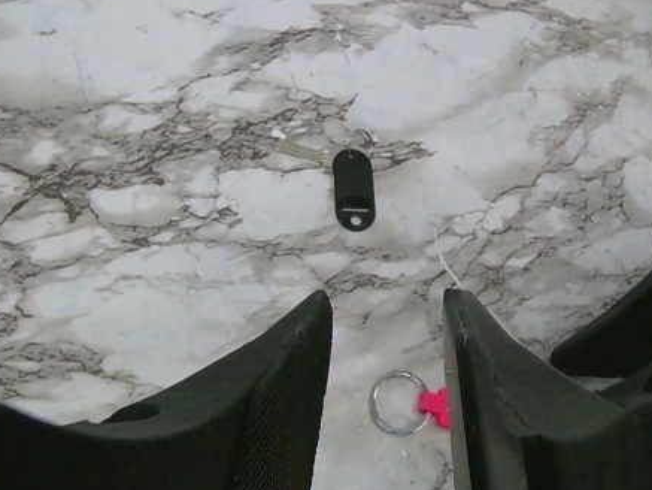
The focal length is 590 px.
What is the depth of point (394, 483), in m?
0.265
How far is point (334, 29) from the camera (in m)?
0.369
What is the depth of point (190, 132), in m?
0.304
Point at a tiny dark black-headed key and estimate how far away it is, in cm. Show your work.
Location: (355, 206)
Endpoints: (350, 148), (357, 230)
Size in pixels = √((357 - 350)² + (230 - 148)²) = 82 px
Actual size ≈ 4.8 cm
Depth = focal length × actual size / size in pixels = 590 × 4.8 / 82 = 34.5 cm
